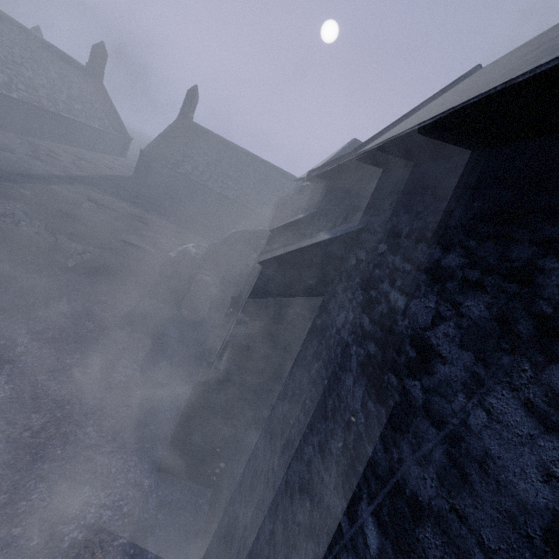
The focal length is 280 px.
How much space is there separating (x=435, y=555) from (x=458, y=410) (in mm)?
679

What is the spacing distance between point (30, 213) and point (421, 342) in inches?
666

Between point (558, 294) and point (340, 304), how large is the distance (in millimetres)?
2463

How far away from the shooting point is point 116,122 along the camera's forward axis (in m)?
41.1

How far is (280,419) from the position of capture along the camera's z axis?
3914 millimetres

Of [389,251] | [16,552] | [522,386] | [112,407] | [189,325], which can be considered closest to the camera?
[522,386]

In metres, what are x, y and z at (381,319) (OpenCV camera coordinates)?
(0.97, 0.38, 2.65)

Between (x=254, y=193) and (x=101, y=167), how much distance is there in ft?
55.1

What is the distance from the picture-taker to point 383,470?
185 centimetres

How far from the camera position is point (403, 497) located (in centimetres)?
163

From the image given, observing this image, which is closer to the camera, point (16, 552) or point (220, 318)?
point (16, 552)

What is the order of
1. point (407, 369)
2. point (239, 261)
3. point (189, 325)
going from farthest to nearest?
point (239, 261), point (189, 325), point (407, 369)

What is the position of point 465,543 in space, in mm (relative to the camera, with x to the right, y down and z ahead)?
(830, 1176, 1244)

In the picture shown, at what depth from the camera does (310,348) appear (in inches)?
159

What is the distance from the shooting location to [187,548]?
4.71 meters

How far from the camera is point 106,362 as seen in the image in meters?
7.39

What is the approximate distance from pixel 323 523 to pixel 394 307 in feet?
5.99

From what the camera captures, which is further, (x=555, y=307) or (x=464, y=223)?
(x=464, y=223)

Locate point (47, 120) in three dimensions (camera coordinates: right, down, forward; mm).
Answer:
(-23503, -16156, 28328)

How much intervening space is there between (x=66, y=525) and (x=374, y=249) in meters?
6.14

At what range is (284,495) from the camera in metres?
2.91

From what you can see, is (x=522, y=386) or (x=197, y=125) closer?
(x=522, y=386)

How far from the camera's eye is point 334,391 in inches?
113
